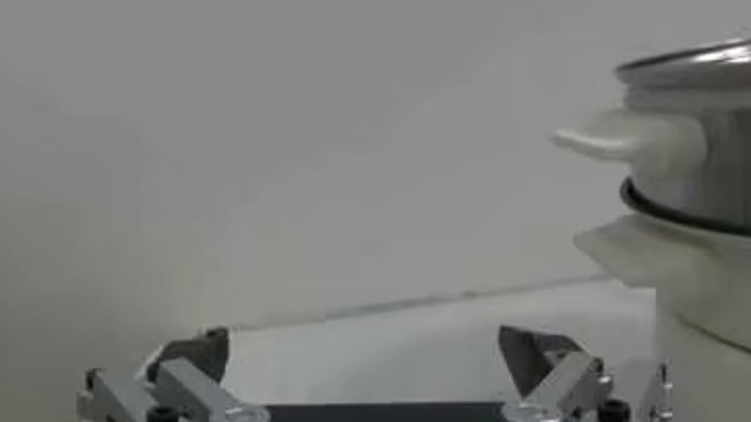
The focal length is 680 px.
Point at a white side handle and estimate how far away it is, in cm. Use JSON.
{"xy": [658, 143], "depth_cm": 30.1}
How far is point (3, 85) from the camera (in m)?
0.677
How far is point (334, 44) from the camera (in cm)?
65.8
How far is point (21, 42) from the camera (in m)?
0.669
